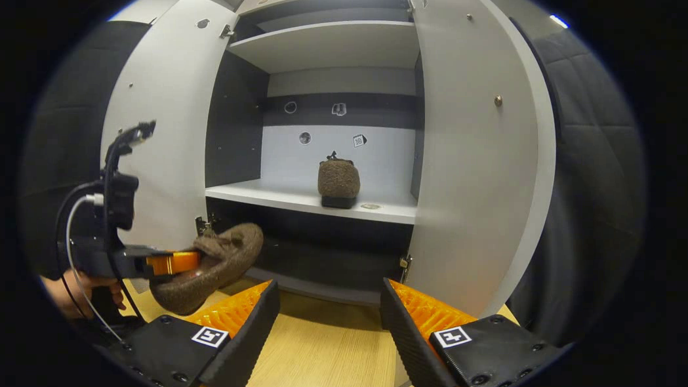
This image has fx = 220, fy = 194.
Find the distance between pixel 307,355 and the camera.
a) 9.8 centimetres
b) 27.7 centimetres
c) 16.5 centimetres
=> b
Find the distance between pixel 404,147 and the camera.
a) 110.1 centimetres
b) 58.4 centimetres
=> b
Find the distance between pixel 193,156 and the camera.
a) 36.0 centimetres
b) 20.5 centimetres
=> a
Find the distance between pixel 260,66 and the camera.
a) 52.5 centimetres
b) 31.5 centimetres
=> a
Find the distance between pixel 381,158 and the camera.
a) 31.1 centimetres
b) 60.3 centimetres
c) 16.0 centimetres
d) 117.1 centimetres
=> b
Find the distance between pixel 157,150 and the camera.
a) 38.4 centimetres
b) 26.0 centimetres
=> b
